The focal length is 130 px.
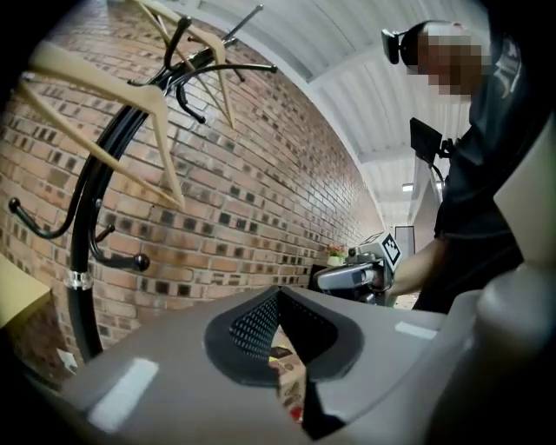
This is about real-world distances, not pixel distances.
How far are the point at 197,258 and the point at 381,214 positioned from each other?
15.582 feet

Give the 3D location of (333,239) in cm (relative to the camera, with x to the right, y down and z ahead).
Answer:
(50.7, 15.7, 109.0)

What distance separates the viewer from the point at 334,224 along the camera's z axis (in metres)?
1.11

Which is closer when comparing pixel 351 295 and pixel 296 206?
pixel 351 295

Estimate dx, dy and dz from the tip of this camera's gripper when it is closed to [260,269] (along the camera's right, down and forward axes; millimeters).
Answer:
(-82, 180, 497)

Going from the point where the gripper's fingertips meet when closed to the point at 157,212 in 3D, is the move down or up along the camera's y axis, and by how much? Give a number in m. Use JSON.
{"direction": "up", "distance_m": 0.084}

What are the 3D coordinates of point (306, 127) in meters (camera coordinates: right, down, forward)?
(0.238, -0.733, 0.873)

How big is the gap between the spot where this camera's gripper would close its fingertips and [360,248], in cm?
22.6

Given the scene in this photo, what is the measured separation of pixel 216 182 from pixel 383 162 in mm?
2399

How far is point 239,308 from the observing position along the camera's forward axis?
0.07m

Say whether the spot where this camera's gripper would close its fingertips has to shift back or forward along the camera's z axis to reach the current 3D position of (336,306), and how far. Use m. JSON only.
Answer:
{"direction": "back", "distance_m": 0.044}

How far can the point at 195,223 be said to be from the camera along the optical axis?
16.87 inches

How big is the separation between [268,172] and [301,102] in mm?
800

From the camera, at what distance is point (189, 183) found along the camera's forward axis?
0.41 metres

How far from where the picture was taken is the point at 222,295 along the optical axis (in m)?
0.48

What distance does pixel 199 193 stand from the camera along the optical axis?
43.7cm

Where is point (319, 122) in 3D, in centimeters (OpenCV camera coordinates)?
(40.6, -91.7, 101.2)

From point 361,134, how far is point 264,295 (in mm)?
2352

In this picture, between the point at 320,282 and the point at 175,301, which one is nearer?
the point at 320,282

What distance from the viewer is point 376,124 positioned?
126.9cm

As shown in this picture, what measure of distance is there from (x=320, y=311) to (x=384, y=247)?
216 millimetres

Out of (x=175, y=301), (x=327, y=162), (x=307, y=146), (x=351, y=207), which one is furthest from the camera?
(x=351, y=207)

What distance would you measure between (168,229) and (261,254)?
0.41 metres

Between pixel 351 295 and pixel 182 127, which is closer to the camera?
pixel 351 295

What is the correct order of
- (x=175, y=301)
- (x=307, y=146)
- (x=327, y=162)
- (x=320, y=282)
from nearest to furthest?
(x=320, y=282) < (x=175, y=301) < (x=307, y=146) < (x=327, y=162)

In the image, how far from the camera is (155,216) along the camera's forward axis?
0.34 meters

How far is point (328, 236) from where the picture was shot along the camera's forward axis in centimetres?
103.7
